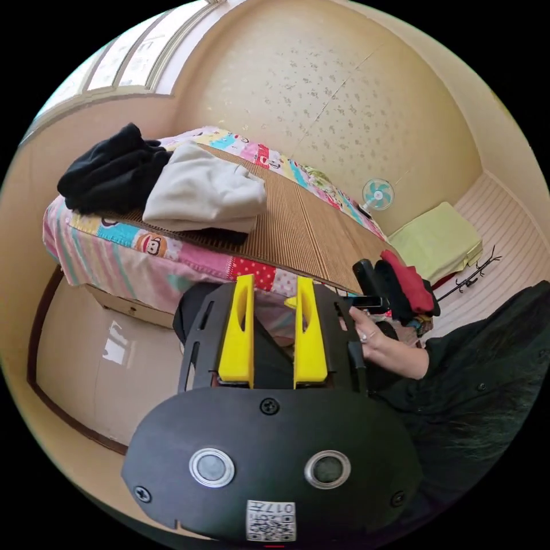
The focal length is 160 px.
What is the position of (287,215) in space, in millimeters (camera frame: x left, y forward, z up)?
(-45, 624, 264)

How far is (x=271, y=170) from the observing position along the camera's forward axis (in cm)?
92.3

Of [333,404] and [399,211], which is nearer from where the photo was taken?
[333,404]

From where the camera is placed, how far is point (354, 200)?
5.910 feet

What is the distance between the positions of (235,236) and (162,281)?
20.9cm

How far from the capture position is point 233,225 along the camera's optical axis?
341 mm

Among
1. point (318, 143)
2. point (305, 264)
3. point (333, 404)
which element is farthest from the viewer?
point (318, 143)

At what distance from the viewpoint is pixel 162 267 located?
1.002 feet

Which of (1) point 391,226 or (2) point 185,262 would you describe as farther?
(1) point 391,226

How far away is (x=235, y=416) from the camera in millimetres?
42

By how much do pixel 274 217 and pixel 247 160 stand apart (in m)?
0.64

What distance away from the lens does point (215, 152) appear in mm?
731

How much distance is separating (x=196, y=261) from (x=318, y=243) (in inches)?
17.81

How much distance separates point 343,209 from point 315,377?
1454mm

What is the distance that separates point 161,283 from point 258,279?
9.63 inches

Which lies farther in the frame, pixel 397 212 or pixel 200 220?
pixel 397 212

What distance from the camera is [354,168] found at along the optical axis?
148.7cm

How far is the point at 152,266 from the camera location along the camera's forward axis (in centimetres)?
29.9

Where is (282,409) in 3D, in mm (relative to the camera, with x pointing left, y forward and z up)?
(-2, 45, -44)

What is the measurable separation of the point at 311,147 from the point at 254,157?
0.84 m

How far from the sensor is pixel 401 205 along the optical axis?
179.7cm

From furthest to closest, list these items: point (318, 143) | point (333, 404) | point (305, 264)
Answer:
point (318, 143) → point (305, 264) → point (333, 404)

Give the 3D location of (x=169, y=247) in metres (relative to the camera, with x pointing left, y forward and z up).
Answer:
(0.228, 0.299, 0.072)
